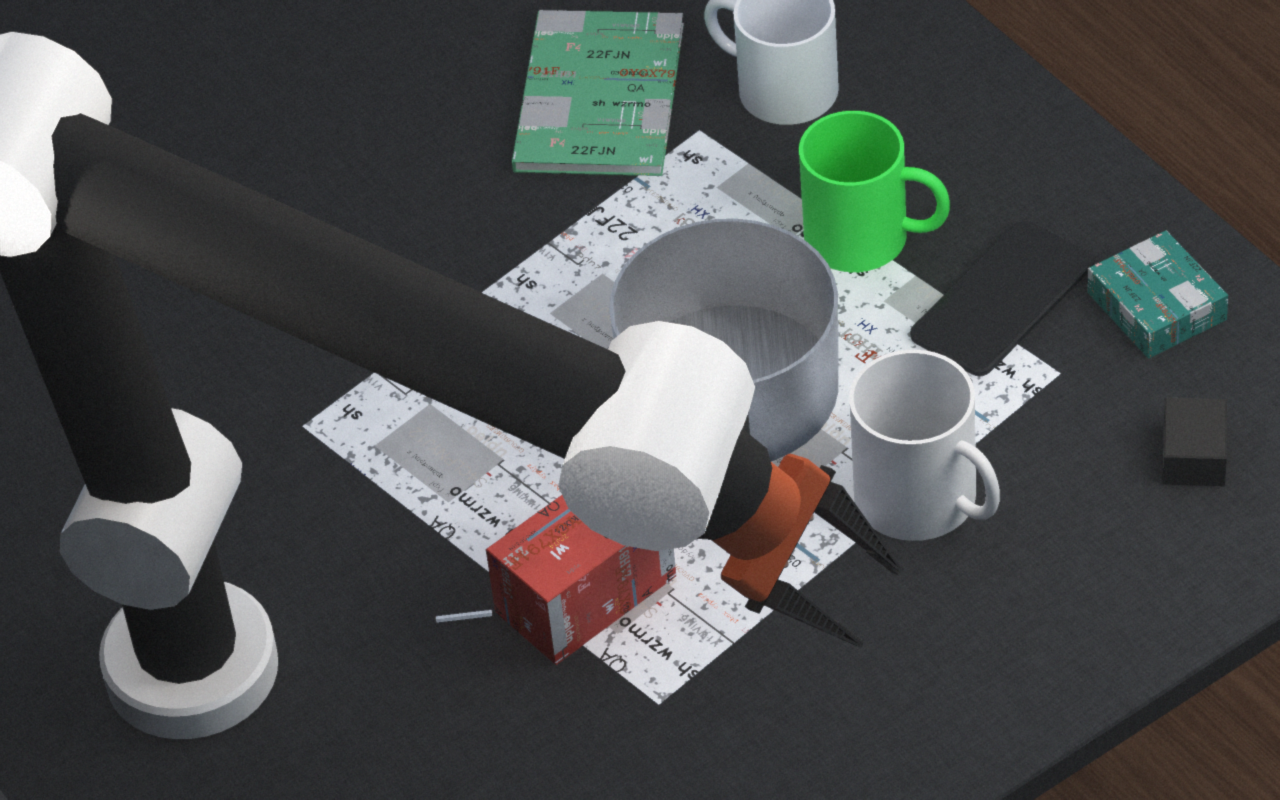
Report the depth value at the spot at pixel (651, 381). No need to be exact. ~8 ft
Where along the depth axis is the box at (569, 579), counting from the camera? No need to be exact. ~9 ft
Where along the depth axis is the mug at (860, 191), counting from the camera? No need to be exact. ~10 ft
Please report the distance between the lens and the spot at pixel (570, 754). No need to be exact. ~9 ft
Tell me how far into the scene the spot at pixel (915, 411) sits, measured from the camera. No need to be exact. ~10 ft
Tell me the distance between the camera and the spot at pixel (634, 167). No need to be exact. ~11 ft
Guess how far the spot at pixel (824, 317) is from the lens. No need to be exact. ~10 ft
